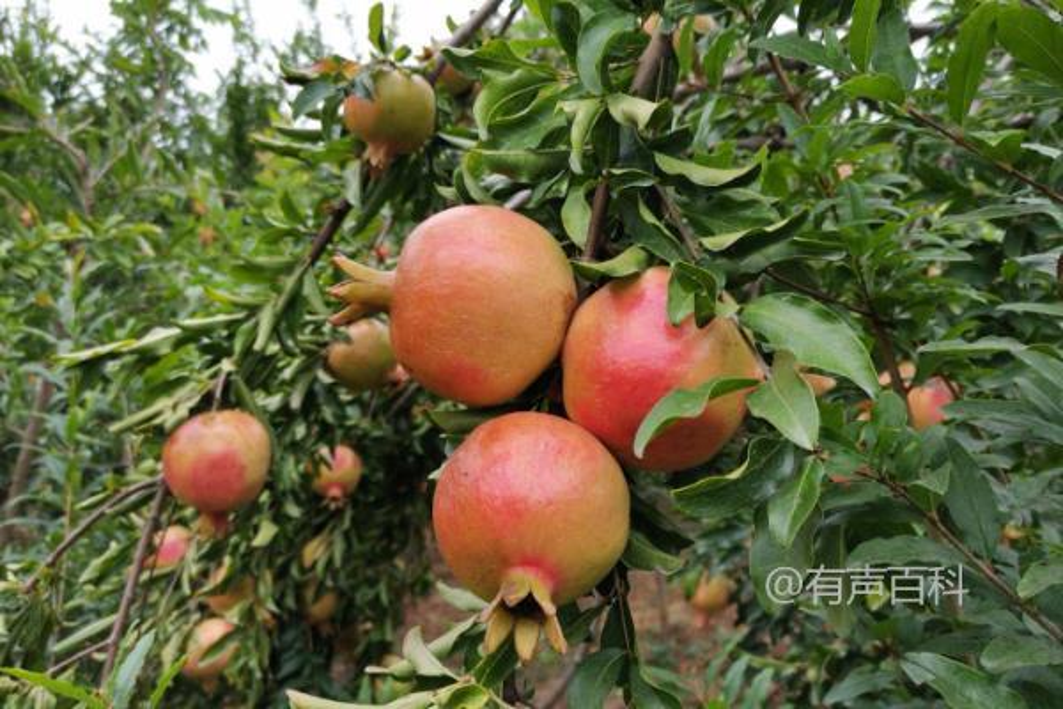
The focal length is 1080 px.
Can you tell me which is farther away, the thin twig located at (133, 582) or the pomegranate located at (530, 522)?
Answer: thin twig
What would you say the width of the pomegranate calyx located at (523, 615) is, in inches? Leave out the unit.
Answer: 1.2
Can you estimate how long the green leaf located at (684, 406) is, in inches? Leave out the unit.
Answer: 2.1
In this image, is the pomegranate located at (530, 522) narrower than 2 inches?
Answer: No
